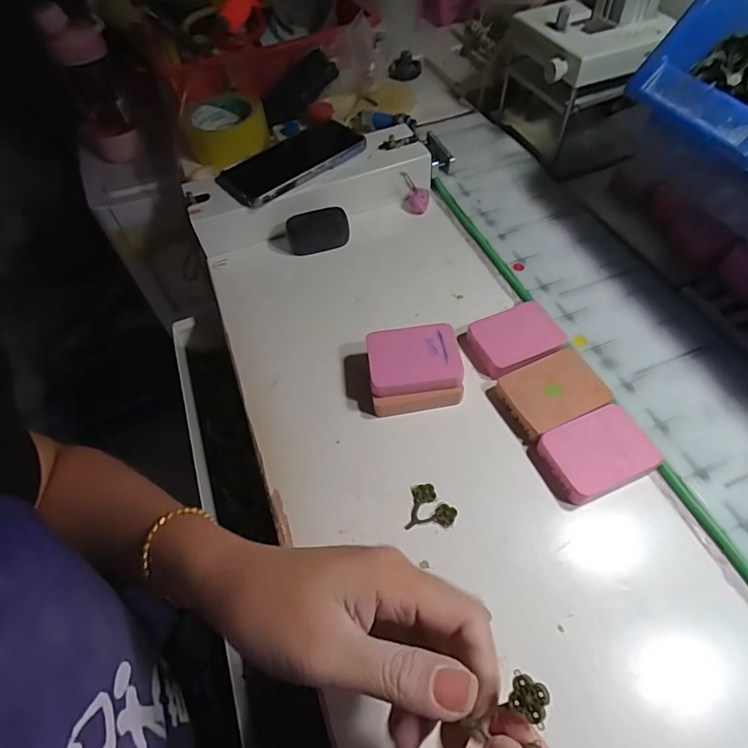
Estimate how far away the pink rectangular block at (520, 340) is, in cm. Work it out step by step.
Edge pixels: (470, 360), (553, 320)
True size ≈ 7.6 cm
Size in the image = √((553 - 470)² + (360 - 320)²) = 92 px
Focal length ≈ 460 px
Distance from the camera = focal length × true size / size in the image = 460 × 7.6 / 92 = 38.0 cm
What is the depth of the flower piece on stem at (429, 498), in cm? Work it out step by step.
Edge pixels: (410, 512), (457, 512)
True size ≈ 3.3 cm
Size in the image = 457 - 410 = 47 px
Distance from the camera = focal length × true size / size in the image = 460 × 3.3 / 47 = 32.3 cm
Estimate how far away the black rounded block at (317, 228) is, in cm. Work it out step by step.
Edge pixels: (286, 239), (349, 223)
True size ≈ 6.6 cm
Size in the image = √((349 - 286)² + (239 - 223)²) = 65 px
Distance from the camera = focal length × true size / size in the image = 460 × 6.6 / 65 = 46.7 cm
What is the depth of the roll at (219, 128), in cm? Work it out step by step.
Edge pixels: (185, 146), (264, 114)
True size ≈ 11.0 cm
Size in the image = √((264 - 185)² + (146 - 114)²) = 85 px
Distance from the camera = focal length × true size / size in the image = 460 × 11.0 / 85 = 59.5 cm
